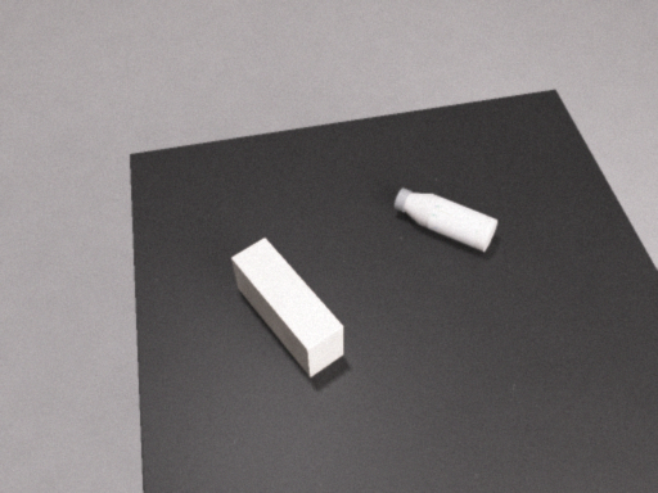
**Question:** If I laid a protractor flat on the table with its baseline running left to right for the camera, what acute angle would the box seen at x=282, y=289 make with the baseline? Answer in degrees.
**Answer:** 53

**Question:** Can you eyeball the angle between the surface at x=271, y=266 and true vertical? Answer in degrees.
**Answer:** 90

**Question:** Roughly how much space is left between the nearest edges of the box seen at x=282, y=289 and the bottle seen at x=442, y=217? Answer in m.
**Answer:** 0.184

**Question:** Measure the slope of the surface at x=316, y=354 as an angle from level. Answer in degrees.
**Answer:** 90

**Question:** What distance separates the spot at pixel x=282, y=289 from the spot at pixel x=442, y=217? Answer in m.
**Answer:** 0.240

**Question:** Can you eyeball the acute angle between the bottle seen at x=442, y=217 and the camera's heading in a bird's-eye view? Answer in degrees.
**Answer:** 59

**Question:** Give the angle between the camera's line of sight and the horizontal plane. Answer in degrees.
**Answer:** 54

